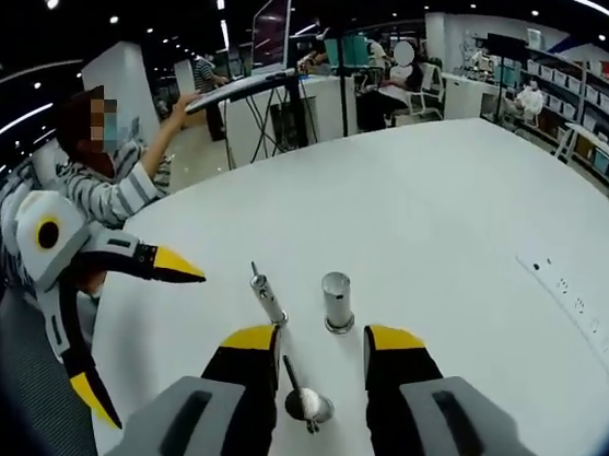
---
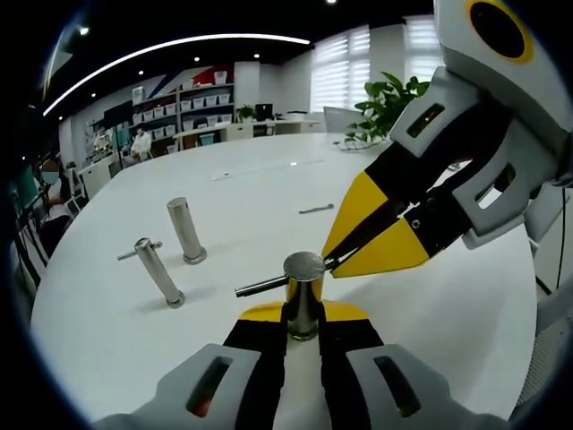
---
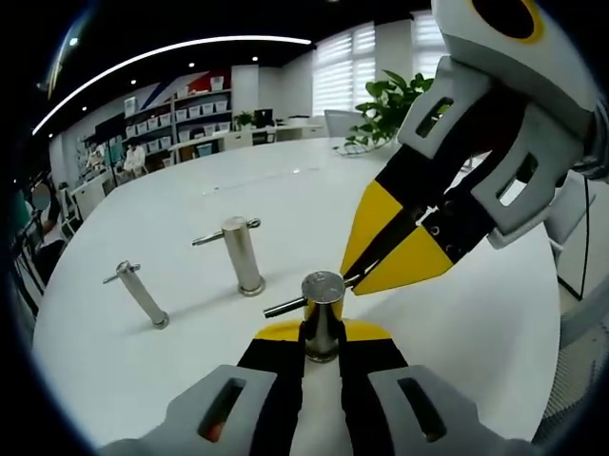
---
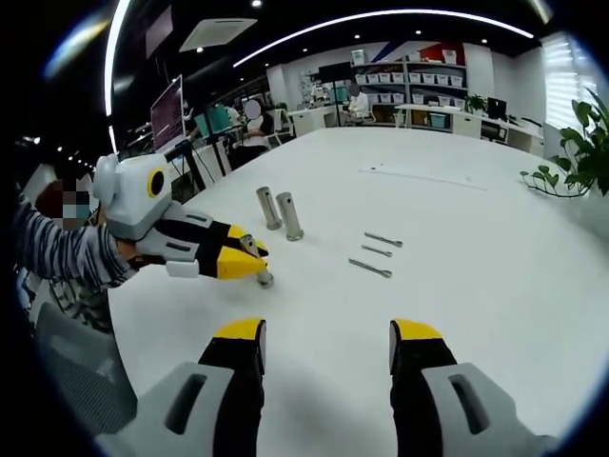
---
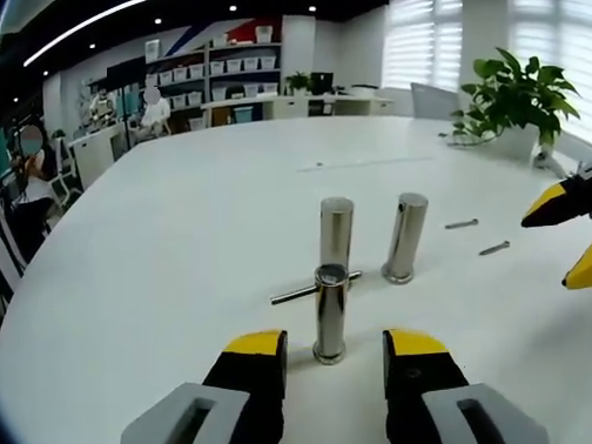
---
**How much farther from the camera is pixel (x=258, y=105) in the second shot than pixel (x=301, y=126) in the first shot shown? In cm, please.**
233.4cm

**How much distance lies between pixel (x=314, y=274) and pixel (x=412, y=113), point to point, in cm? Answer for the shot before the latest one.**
482.4cm

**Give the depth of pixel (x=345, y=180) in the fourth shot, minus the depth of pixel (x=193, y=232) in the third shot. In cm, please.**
16.1cm

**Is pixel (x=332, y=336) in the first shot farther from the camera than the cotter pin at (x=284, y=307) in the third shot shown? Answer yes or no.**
Yes

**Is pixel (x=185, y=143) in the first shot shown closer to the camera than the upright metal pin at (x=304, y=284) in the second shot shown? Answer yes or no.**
No

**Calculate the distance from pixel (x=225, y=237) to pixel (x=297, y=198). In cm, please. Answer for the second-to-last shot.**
20.8cm

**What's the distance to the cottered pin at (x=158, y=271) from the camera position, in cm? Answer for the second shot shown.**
10.5cm

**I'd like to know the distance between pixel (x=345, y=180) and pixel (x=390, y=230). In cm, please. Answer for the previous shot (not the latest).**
18.6cm

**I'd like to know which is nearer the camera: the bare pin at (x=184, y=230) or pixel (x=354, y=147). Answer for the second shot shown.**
The bare pin at (x=184, y=230)

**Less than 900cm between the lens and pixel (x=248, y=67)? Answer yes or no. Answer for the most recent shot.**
Yes

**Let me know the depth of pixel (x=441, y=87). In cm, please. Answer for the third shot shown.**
6.3cm

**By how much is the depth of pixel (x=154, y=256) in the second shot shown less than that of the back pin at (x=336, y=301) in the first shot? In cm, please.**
5.6cm

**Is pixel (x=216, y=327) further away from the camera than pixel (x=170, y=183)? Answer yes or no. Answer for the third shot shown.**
No

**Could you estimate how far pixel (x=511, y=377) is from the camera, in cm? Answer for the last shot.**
8.4cm

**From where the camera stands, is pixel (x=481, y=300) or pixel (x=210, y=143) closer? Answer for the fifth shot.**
Pixel (x=481, y=300)

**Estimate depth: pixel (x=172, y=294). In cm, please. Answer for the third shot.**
15.0cm

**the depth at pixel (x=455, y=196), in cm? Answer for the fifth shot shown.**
29.4cm

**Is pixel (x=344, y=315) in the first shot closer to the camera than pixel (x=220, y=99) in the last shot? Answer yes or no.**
Yes

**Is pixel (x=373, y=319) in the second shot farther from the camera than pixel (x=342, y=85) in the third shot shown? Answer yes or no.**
No

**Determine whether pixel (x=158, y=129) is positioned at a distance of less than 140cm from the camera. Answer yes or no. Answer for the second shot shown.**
No

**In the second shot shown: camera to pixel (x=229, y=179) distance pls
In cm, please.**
37.2cm

